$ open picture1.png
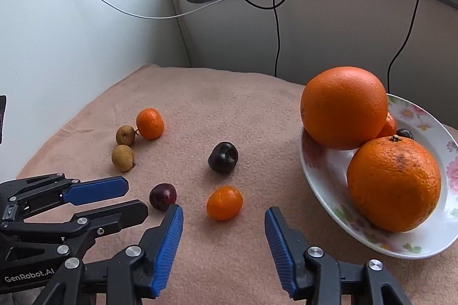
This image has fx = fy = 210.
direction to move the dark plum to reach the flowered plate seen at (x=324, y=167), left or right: right
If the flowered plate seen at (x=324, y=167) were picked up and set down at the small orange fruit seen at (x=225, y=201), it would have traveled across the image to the left.
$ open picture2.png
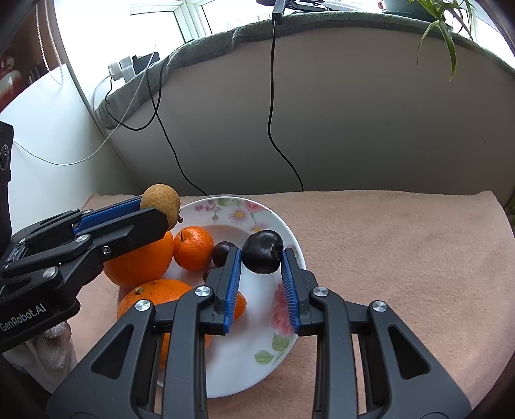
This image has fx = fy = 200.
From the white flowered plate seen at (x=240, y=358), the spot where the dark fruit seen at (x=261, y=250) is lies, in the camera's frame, 1.4 cm to the right, 7.6 cm up and 1.0 cm forward.
